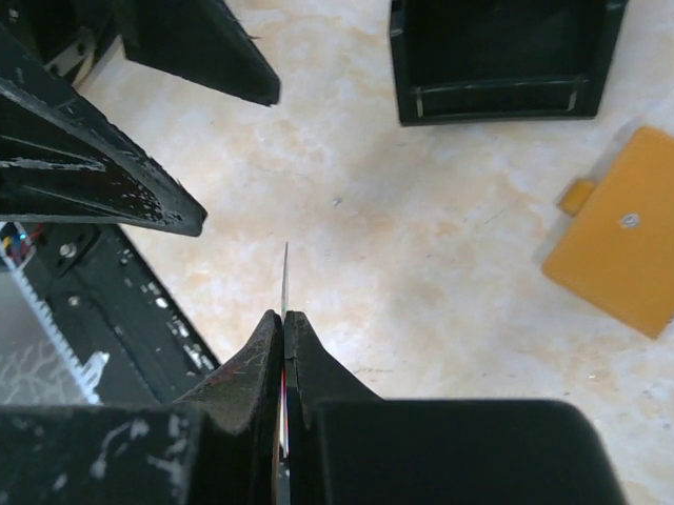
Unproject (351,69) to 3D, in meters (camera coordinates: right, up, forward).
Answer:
(0.011, 0.146, 0.366)

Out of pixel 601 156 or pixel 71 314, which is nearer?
pixel 601 156

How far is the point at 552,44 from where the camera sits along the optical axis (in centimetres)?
32.3

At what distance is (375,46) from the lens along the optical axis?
361mm

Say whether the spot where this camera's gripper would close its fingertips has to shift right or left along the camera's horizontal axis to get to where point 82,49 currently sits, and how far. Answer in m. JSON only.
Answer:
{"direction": "left", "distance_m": 0.097}

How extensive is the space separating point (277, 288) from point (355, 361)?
0.281ft

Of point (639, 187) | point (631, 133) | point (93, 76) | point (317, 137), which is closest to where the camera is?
point (639, 187)

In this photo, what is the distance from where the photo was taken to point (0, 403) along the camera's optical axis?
450 mm

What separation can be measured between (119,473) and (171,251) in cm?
40.2

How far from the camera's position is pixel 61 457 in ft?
0.096

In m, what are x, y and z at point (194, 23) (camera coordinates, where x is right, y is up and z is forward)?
(-0.060, 0.097, 0.188)

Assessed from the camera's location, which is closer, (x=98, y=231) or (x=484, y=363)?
(x=484, y=363)

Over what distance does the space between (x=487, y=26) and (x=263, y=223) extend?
223 mm

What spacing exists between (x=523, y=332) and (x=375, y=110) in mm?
195

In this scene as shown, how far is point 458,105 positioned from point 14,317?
1.565 feet

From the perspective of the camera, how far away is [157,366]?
1.302 feet

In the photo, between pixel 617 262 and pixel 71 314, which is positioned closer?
pixel 617 262

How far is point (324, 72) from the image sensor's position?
0.373 meters

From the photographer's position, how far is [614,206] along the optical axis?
0.283m

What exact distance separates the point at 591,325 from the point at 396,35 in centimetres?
22.1

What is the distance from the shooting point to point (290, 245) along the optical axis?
0.372 m

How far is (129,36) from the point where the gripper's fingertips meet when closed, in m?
0.152

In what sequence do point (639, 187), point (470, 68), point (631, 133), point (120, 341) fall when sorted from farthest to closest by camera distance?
1. point (120, 341)
2. point (470, 68)
3. point (631, 133)
4. point (639, 187)

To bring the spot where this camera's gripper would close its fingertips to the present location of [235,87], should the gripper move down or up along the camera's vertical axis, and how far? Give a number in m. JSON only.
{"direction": "up", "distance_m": 0.097}

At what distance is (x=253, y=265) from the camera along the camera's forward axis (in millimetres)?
381

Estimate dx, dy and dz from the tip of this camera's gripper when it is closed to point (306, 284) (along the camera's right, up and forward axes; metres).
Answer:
(-0.008, -0.004, 0.218)

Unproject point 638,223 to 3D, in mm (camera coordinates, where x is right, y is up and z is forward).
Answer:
(176, 17, 280)
